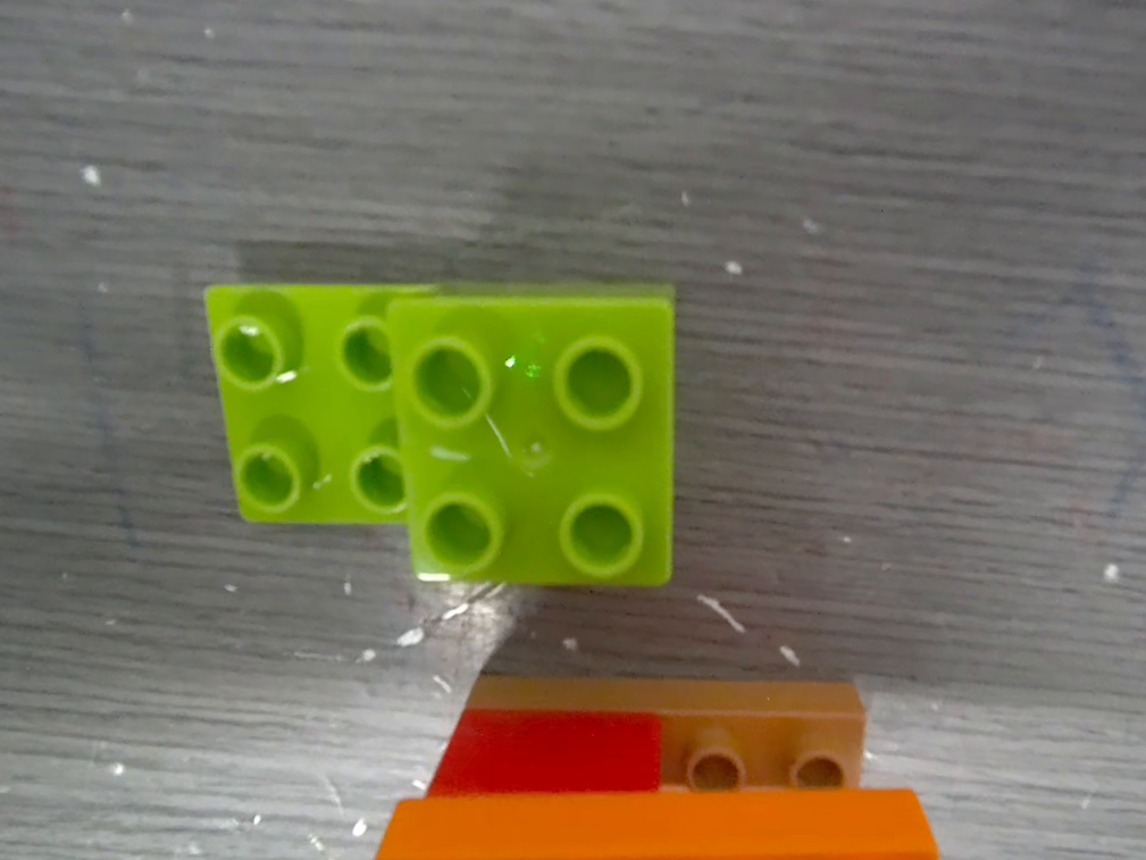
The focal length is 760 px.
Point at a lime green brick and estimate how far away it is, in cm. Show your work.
Location: (534, 389)
Opposite edges: (402, 436), (672, 436)
Apparent size = 672 - 402 = 270 px
Physical size ≈ 3.0 cm
Depth = focal length * physical size / apparent size = 760 * 3.0 / 270 = 8.4 cm
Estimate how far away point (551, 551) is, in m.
0.087
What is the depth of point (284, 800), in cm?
13.5
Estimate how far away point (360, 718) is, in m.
0.130
